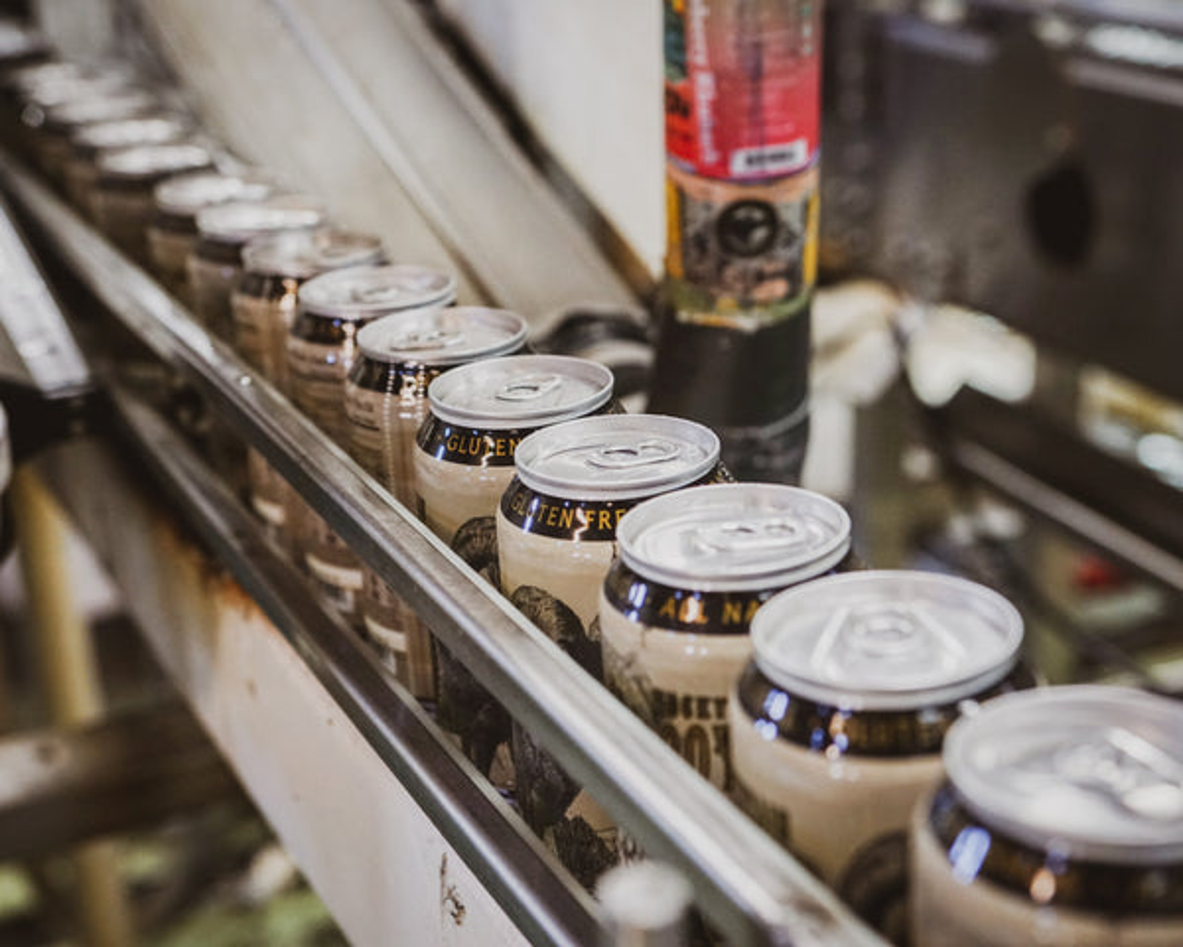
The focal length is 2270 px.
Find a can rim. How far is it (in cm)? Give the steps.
Location: (886, 695)
Endpoints: (752, 646), (1022, 642)
Size in the image = √((1022 − 752)² + (646 − 642)²) = 270 px
True size ≈ 5.5 cm
Distance from the camera = focal length × true size / size in the image = 2270 × 5.5 / 270 = 46.2 cm
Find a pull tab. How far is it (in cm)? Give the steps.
Location: (752, 537)
Endpoints: (691, 541), (807, 533)
Size in the image = √((807 − 691)² + (541 − 533)²) = 116 px
True size ≈ 2.7 cm
Distance from the camera = focal length × true size / size in the image = 2270 × 2.7 / 116 = 52.8 cm
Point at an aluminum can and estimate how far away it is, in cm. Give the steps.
Location: (572, 577)
Endpoints: (545, 841), (608, 415)
Size in the image = √((608 − 545)² + (841 − 415)²) = 431 px
True size ≈ 10.5 cm
Distance from the camera = focal length × true size / size in the image = 2270 × 10.5 / 431 = 55.3 cm
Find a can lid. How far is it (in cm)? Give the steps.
Location: (886, 640)
Endpoints: (752, 642), (1022, 638)
Size in the image = √((1022 − 752)² + (642 − 638)²) = 270 px
True size ≈ 5.7 cm
Distance from the camera = focal length × true size / size in the image = 2270 × 5.7 / 270 = 47.9 cm
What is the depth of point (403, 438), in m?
0.63
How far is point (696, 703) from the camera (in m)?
0.50
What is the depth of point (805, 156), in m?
0.72
